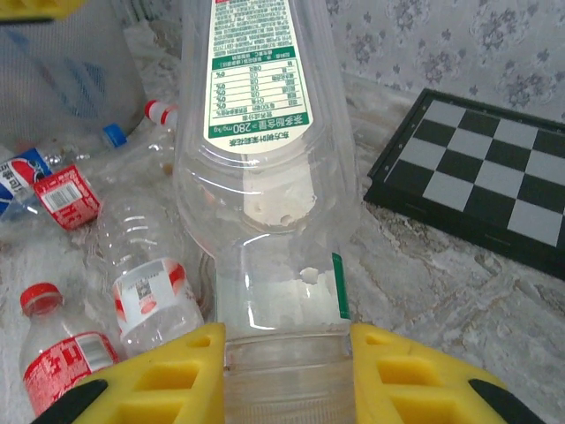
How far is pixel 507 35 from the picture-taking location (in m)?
0.42

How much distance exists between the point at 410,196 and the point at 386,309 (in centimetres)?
11.6

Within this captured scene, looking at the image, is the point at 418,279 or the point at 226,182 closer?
the point at 226,182

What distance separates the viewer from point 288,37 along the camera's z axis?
10.8cm

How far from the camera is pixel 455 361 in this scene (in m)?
0.07

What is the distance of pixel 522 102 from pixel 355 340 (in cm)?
51.5

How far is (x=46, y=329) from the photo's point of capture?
294 mm

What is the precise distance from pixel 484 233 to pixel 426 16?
1.011 ft

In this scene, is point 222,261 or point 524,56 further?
point 524,56

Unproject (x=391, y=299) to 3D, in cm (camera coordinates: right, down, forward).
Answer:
(10.1, 8.1, 32.4)

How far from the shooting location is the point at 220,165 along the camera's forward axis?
9.6 centimetres

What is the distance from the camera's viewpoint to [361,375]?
0.225 ft

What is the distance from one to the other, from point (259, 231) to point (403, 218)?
0.32m

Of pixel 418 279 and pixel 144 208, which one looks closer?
pixel 418 279

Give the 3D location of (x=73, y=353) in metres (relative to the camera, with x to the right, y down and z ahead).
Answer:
(-0.157, 0.106, 0.255)

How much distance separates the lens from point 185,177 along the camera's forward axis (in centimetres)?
10.3

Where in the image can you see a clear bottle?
(265, 177)

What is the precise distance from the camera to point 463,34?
0.45 m
